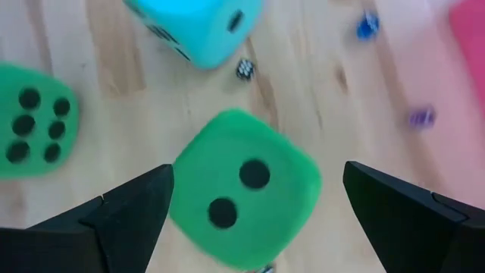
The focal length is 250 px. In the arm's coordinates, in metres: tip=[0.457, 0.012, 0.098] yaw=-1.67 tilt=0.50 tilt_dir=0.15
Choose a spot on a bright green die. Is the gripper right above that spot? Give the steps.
Bright green die: at (248, 183)
Spot straight below the gripper: (267, 175)
Gap right in the image ≈ -0.011 m
Gap up in the image ≈ -0.004 m
Image right, in the arm's axes = (cos(yaw), sin(yaw)) = (cos(-1.67), sin(-1.67)) = (-0.099, -0.995)
Image up, in the arm's axes = (-sin(yaw), cos(yaw)) = (0.995, -0.099)
Move = gap right · image right + gap up · image up = -0.011 · (-0.099, -0.995) + (-0.004) · (0.995, -0.099) = (-0.003, 0.011) m
New position = tip + move = (0.457, 0.012) + (-0.003, 0.011) = (0.454, 0.023) m
Distance to move = √((-0.003)² + 0.011²) = 0.011 m
Lined up (within 0.02 m)? 0.011 < 0.02, so yes
